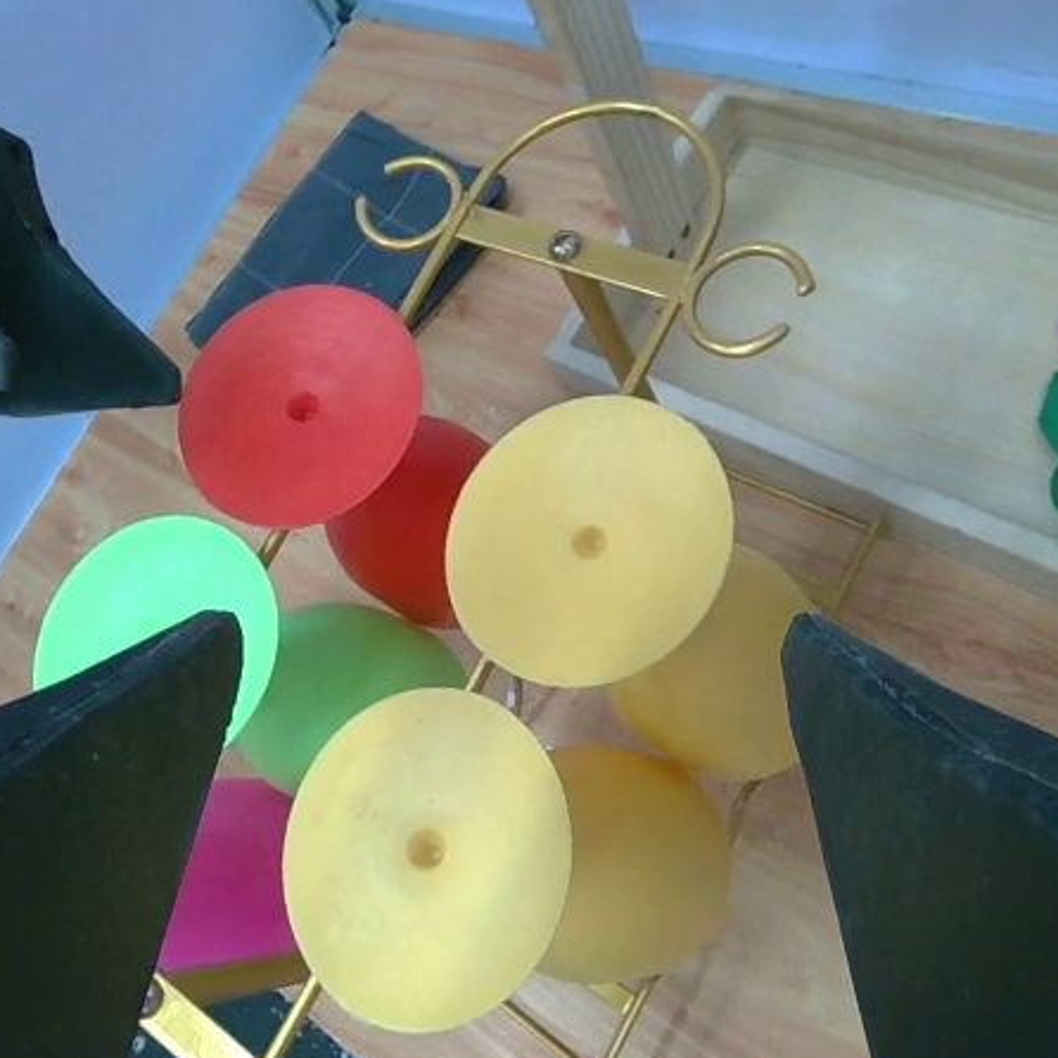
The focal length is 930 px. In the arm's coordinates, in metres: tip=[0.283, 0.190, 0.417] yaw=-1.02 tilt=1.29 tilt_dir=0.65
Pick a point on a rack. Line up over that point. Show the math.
Rack: at (594, 264)
Going straight down, the gripper lands at: (782, 831)
Error right in the picture ≈ -0.004 m
Error up in the picture ≈ 0.128 m
Picture right, in the arm's axes = (cos(yaw), sin(yaw)) = (cos(-1.02), sin(-1.02)) = (0.523, -0.852)
Picture up, in the arm's axes = (-sin(yaw), cos(yaw)) = (0.852, 0.523)
Move = error right * picture right + error up * picture up = -0.004 * (0.523, -0.852) + 0.128 * (0.852, 0.523) = (0.107, 0.070) m
Target = tip + move = (0.283, 0.190) + (0.107, 0.070) = (0.390, 0.260) m
Length of the move = sqrt(0.107^2 + 0.070^2) = 0.128 m
Lined up already (within 0.02 m)? 0.128 >= 0.02, so no
